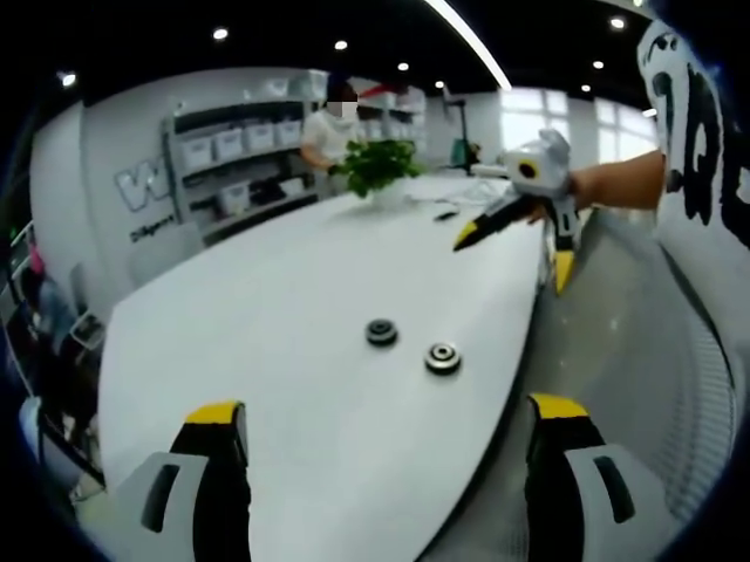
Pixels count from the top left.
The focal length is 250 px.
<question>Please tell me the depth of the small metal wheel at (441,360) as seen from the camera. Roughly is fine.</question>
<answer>0.27 m.</answer>
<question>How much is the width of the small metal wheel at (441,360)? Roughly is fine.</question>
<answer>0.04 m.</answer>
